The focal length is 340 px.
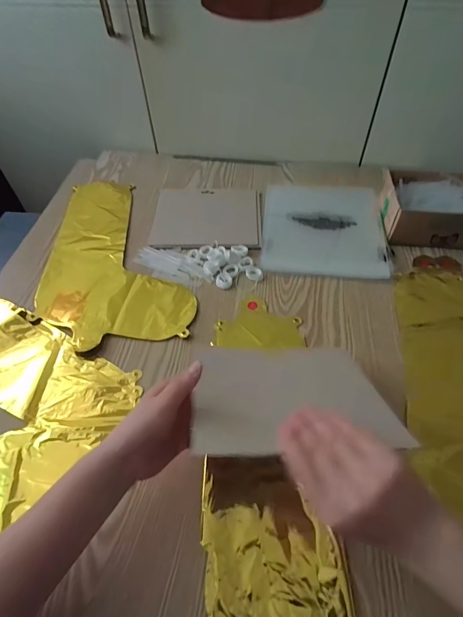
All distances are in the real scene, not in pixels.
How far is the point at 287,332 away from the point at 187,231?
0.912 feet

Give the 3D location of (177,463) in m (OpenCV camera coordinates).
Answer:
(-0.061, 0.174, 0.384)

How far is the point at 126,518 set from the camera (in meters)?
0.356

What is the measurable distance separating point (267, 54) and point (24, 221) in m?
0.563

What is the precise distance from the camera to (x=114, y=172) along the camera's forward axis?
0.767 m

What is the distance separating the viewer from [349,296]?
0.534 metres

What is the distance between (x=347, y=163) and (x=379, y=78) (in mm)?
173

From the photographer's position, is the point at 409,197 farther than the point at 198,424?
Yes

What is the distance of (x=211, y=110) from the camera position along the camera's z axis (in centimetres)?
71.0

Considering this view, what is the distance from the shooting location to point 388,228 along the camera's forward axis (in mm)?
598

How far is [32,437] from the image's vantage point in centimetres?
40.9

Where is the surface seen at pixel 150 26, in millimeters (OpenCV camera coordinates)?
(-146, -507, 615)

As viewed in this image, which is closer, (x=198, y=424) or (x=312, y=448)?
(x=312, y=448)

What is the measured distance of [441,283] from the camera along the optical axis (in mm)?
545

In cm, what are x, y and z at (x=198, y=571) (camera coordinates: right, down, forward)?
(-3.2, 25.1, 32.6)

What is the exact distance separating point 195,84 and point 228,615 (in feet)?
2.683

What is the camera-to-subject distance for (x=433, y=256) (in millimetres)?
594

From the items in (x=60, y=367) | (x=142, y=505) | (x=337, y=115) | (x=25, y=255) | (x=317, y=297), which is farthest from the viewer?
(x=337, y=115)

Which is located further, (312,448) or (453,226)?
(453,226)

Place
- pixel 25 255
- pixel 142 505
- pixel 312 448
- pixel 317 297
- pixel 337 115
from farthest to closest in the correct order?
pixel 337 115 → pixel 25 255 → pixel 317 297 → pixel 142 505 → pixel 312 448

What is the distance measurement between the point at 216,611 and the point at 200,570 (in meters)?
0.034

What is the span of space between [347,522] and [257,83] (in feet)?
2.403

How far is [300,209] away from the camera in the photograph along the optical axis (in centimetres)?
65.3
